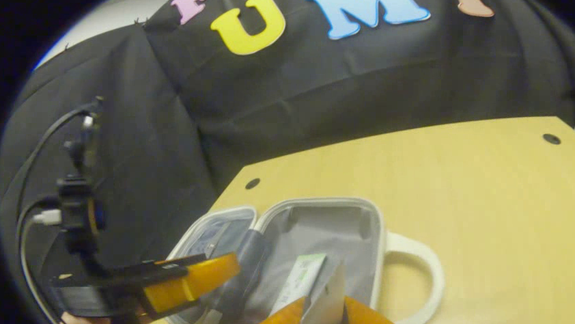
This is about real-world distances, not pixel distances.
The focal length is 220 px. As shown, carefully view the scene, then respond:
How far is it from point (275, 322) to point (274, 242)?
267 mm

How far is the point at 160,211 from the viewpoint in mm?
859

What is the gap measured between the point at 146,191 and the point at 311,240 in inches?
32.82

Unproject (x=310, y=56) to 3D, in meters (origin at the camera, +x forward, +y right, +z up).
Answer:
(0.671, 0.060, 0.416)

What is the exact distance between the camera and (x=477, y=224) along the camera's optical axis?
0.700 feet

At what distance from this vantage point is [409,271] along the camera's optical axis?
0.726ft

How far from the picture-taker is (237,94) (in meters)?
0.856

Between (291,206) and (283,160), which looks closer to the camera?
(291,206)

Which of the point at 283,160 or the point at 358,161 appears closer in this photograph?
the point at 358,161

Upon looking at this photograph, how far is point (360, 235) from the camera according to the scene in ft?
0.973

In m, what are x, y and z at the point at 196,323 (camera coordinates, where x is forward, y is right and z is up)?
(0.193, -0.134, -0.225)

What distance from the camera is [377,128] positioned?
695 millimetres

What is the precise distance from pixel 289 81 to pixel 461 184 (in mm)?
655

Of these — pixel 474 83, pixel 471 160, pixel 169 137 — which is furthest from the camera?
pixel 169 137

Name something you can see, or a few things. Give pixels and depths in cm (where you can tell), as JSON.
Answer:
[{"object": "suitcase", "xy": [321, 228], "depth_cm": 34.2}, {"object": "silvery tube", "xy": [325, 303]}, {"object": "white tube", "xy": [298, 279], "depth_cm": 26.6}]

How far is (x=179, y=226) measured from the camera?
90.9 centimetres

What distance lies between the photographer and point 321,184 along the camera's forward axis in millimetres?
506

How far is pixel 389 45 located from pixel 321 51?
21.9 cm
